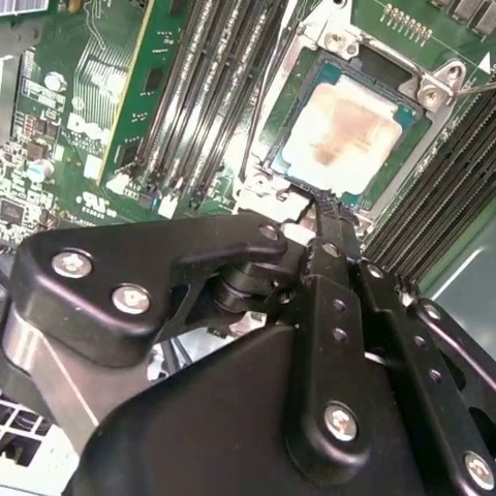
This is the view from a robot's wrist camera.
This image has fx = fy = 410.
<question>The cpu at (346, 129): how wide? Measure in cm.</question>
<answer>5 centimetres.</answer>
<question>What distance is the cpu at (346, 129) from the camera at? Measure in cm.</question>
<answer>18 centimetres.</answer>
